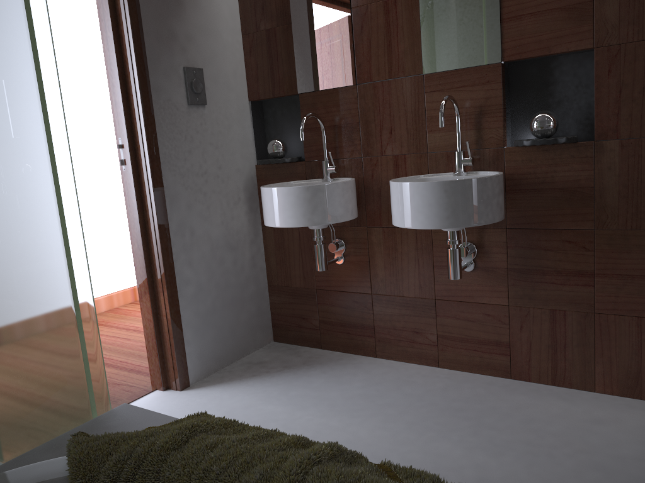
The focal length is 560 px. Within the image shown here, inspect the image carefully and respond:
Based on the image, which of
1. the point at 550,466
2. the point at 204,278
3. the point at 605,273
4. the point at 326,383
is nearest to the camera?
the point at 550,466

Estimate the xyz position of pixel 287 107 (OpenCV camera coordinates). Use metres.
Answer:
(-0.18, -0.68, 2.82)

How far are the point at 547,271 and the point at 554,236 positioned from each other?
0.14 meters

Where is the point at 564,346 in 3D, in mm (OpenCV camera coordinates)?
(938, 407, 2169)

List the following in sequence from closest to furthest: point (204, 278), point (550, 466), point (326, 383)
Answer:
1. point (550, 466)
2. point (326, 383)
3. point (204, 278)

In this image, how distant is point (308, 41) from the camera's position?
100 inches

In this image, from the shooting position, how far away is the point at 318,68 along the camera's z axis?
2542 mm

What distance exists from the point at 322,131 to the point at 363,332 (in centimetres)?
97

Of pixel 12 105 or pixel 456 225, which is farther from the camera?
pixel 456 225

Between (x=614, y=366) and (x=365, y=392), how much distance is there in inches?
37.5

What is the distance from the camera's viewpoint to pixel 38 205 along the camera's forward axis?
1.17 m

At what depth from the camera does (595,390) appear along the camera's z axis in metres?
2.14

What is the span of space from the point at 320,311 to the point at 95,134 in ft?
7.14

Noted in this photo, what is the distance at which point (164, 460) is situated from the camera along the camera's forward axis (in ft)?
3.15

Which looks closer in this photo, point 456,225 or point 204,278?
point 456,225

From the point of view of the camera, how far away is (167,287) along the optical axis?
240 cm

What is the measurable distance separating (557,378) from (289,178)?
4.89ft

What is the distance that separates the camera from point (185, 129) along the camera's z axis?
8.10 feet

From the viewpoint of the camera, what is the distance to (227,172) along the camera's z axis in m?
2.69

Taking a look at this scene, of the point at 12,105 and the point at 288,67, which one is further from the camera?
the point at 288,67

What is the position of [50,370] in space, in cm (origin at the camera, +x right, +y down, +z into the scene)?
(-58, 28, 120)

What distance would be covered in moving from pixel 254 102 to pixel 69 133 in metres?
1.59

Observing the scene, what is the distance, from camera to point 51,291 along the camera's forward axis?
120 cm
